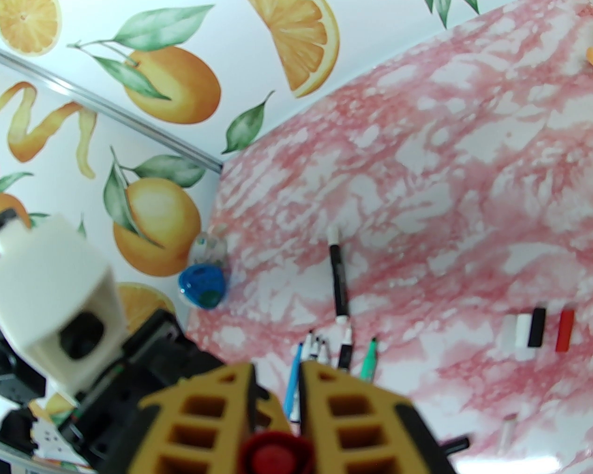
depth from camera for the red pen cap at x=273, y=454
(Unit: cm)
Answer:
5.5 centimetres.
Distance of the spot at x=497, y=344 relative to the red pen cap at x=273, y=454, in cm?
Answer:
27.9 centimetres.
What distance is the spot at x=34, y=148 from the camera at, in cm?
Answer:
55.1 centimetres.
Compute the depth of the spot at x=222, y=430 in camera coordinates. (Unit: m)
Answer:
0.055 metres.
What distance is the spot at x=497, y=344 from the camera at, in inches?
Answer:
9.5 inches.
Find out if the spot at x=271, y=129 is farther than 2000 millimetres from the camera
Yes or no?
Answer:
No.
